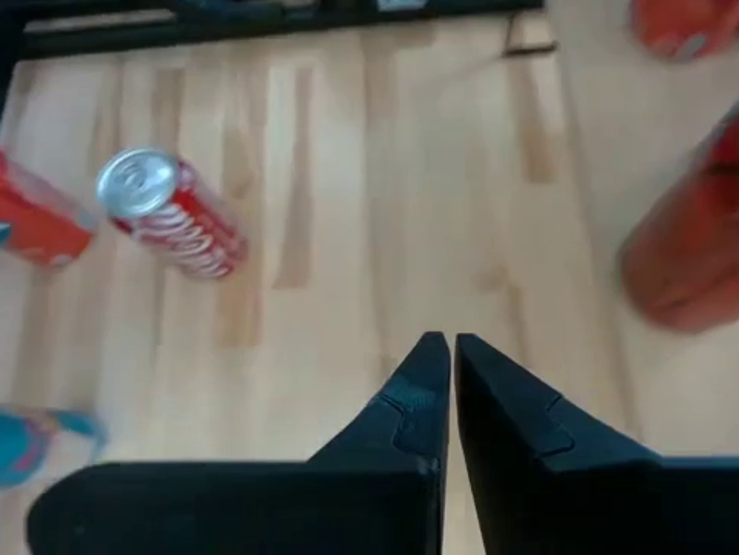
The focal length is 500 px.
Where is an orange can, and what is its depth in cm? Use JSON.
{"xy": [0, 202], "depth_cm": 35.9}
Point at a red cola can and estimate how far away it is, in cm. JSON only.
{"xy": [157, 199], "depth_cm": 32.7}
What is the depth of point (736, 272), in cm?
17.9
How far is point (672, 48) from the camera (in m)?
0.301
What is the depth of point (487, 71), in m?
0.498
